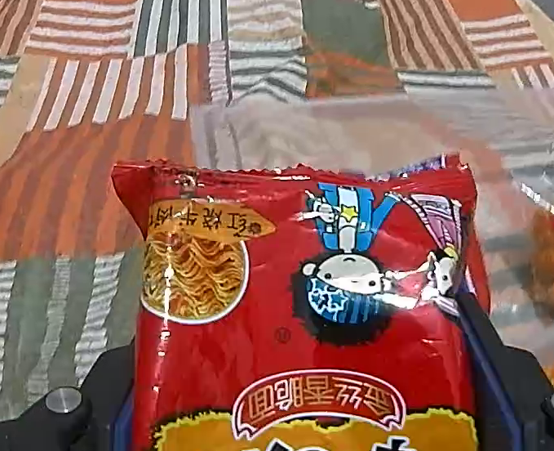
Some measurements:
Question: The surface at 63,26 vs the surface at 199,308: is the first one nearer the camera?
Answer: No

Question: The surface at 277,295 vs the surface at 501,150: is the first one nearer the camera?
Answer: Yes

Question: The surface at 387,129 vs the surface at 33,314: is the first one nearer the camera?
Answer: No

Question: Depth to the surface at 160,283, please.
Answer: 9.1 cm

